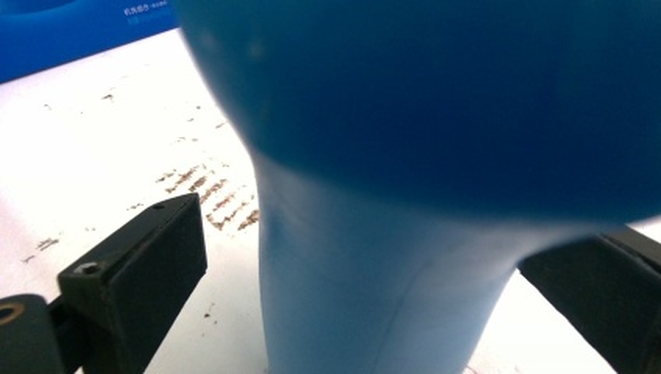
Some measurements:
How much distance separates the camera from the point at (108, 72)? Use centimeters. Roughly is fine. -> 30 centimeters.
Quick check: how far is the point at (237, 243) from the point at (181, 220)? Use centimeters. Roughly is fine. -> 10 centimeters.
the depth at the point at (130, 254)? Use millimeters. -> 65 millimeters.
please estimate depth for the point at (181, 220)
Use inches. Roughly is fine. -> 3 inches.
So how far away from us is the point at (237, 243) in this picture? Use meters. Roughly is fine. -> 0.18 meters.
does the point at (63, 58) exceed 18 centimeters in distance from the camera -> Yep.
